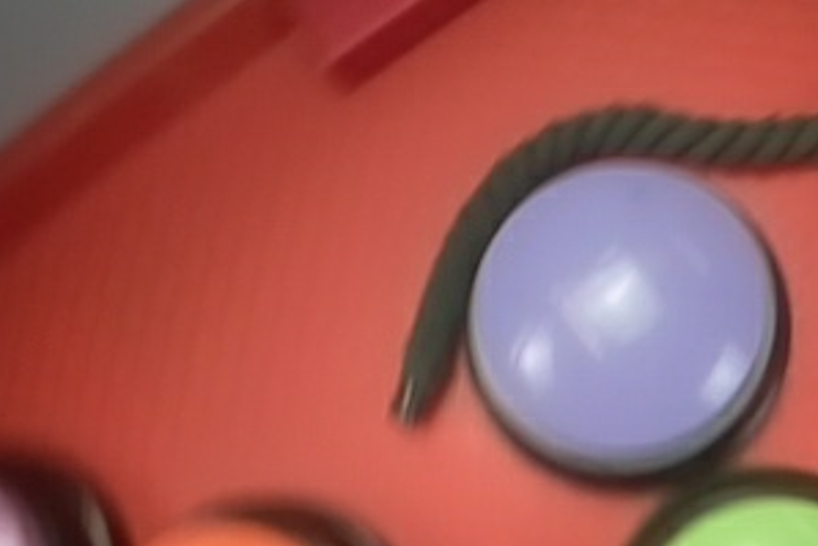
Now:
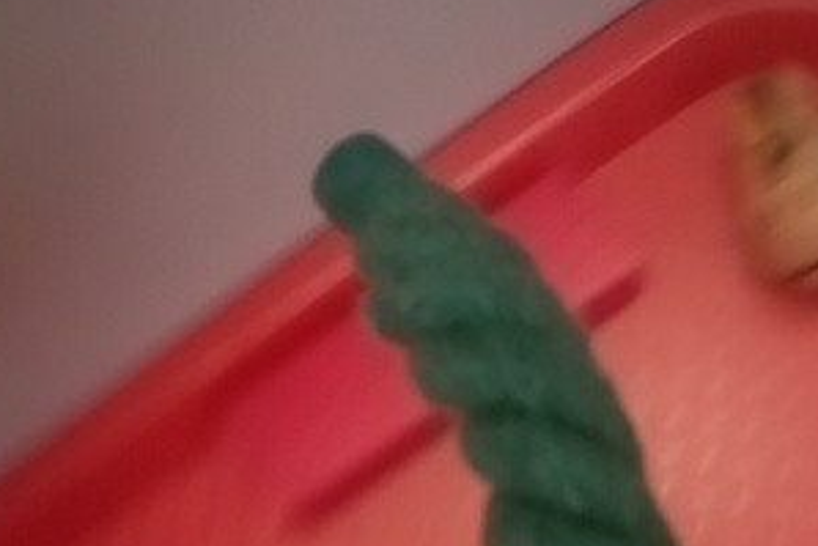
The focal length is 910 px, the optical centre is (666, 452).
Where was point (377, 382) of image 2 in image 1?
out of view
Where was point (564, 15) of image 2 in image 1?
out of view
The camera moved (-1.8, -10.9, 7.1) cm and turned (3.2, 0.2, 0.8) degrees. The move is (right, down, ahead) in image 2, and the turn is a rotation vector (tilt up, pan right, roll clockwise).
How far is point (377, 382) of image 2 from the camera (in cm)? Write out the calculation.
In image 1: out of view, so can't triangulate
Estimated depth ≈ 19.0 cm
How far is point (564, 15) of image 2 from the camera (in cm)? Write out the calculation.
In image 1: out of view, so can't triangulate
Estimated depth ≈ 19.0 cm
